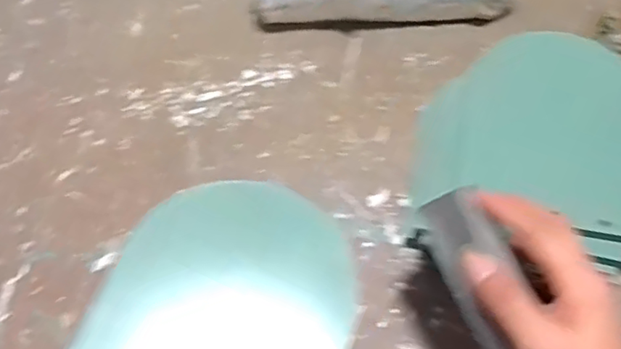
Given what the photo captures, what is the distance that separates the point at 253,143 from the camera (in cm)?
53.2

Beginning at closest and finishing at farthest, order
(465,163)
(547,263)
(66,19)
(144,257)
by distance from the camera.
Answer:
1. (547,263)
2. (144,257)
3. (465,163)
4. (66,19)

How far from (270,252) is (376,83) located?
0.814ft

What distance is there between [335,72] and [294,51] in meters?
0.048

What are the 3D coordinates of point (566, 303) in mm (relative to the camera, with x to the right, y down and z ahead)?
(131, 66, 292)

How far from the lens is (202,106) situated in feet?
1.805

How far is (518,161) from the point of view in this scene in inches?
19.77

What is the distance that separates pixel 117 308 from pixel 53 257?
0.189 metres

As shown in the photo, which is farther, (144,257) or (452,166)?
(452,166)

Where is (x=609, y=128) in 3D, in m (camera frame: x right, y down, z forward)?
(0.248, -0.038, 0.473)

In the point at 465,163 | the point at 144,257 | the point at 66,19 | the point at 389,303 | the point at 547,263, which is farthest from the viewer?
the point at 66,19

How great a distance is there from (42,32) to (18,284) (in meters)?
0.265

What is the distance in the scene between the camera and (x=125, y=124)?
0.545 meters

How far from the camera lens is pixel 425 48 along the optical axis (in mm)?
567

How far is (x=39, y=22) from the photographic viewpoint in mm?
601

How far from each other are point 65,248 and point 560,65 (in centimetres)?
45.0

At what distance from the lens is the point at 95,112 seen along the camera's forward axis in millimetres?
550

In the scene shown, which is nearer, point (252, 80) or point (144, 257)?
point (144, 257)

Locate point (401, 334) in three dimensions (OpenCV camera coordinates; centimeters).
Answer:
(7.2, 12.6, 45.0)

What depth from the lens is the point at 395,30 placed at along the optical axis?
22.70 inches

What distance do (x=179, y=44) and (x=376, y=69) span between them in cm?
19.6

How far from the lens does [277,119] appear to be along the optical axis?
0.542m

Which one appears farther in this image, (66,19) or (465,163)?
(66,19)
